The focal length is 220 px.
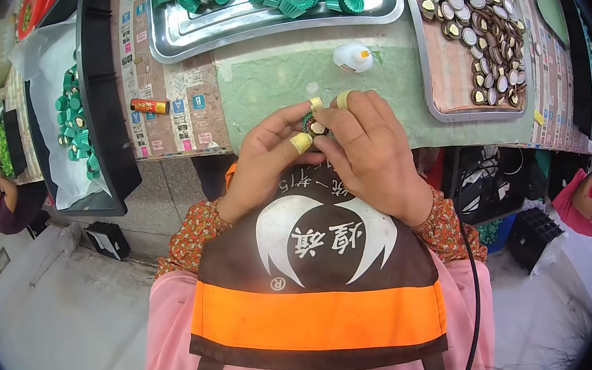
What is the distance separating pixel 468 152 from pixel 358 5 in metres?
0.535

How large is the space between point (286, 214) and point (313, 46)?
212 millimetres

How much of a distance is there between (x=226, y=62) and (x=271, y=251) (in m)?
0.248

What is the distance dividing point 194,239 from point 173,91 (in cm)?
22.5

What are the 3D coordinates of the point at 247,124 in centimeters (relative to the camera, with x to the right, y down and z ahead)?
(-6.7, -8.4, 29.3)

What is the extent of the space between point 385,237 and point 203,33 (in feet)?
1.132

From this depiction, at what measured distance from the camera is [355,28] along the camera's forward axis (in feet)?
0.737

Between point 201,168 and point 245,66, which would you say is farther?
point 201,168

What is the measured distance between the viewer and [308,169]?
301mm

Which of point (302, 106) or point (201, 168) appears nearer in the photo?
point (302, 106)

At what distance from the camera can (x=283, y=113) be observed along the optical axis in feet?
0.799

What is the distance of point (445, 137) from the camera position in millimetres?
281

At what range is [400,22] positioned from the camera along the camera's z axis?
211mm

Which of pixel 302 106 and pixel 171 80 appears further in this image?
pixel 171 80

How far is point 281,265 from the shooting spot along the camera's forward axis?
0.221 m

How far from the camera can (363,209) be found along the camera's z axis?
242 mm

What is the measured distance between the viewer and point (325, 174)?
11.37 inches

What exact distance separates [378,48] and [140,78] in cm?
36.7

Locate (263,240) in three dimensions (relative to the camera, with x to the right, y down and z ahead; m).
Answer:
(-0.034, 0.059, 0.229)

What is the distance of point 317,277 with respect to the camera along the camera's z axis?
0.683 ft

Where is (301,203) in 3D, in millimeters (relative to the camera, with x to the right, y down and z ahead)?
(7, 22, 257)
